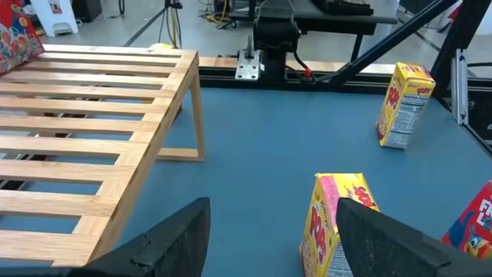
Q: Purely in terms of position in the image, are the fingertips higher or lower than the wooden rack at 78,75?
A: Lower.
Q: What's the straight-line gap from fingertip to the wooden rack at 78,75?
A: ~27.9 centimeters.
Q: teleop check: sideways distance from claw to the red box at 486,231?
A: Right: 20.5 centimeters.
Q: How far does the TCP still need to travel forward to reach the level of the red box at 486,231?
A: ~12.1 centimeters.
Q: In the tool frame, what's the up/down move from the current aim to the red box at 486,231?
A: Down: 9.2 centimeters.
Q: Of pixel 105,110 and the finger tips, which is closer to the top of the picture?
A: Pixel 105,110.
